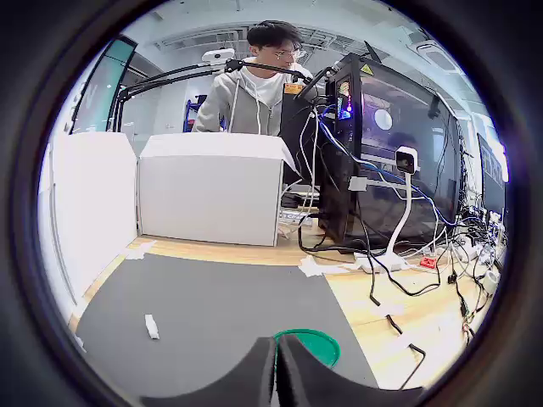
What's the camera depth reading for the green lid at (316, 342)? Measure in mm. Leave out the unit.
235
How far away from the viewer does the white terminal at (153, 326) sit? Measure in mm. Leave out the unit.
204
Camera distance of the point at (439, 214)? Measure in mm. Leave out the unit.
495
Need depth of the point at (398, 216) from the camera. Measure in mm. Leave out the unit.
517
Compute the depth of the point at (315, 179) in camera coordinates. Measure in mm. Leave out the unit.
654
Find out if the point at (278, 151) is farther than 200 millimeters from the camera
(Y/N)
Y
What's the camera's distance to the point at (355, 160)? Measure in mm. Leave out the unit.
461
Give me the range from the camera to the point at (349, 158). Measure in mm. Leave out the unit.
480
